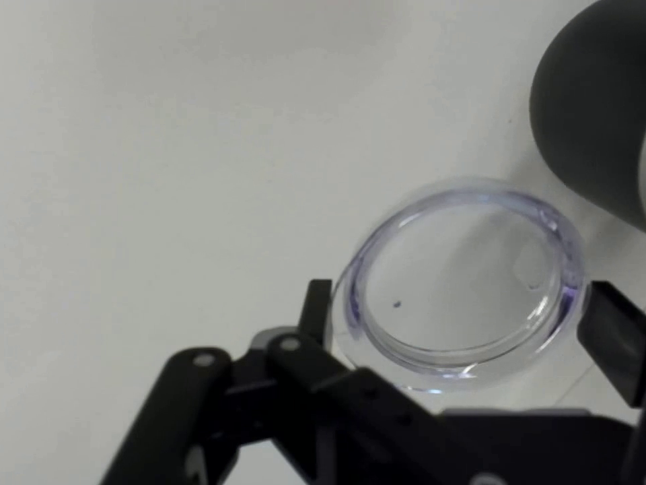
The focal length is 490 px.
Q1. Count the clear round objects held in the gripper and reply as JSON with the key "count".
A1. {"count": 1}

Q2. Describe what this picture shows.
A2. A black robotic gripper holds a clear, round object with a purplish tint over a white surface, with a dark rounded object at the upper right.

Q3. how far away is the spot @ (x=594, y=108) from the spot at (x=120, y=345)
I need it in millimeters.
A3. 271 mm

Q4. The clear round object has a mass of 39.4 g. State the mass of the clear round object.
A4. The clear round object has a mass of 39.4 g.

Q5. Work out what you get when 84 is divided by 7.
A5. 84 divided by 7 is 12.

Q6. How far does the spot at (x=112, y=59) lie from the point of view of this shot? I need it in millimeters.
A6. 230 mm

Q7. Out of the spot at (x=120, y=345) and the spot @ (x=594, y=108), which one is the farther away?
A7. The spot at (x=120, y=345)

